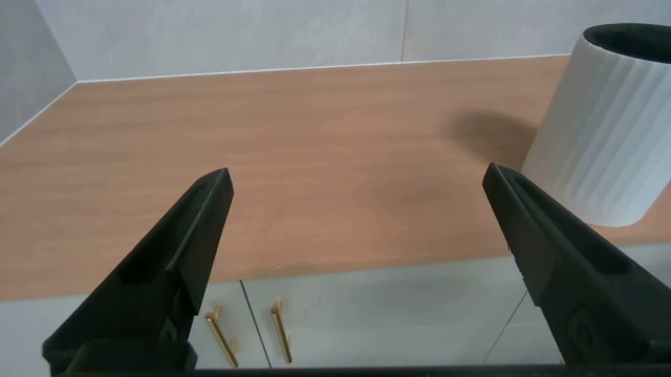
I need to know if the spot at <96, 254> is closer than 21cm to the camera. (Y/N)
=> N
Tell me: the spot at <537, 334> or the spot at <453, 313>, which is nearer the camera?
=> spot at <453, 313>
What margin of depth does the spot at <497, 323> have over the spot at <212, 322>? Measure in centimetres. Digits only.
=> 16.1
i need the depth for the spot at <305, 244>
Measure in centimetres. Digits only.
=> 39.9
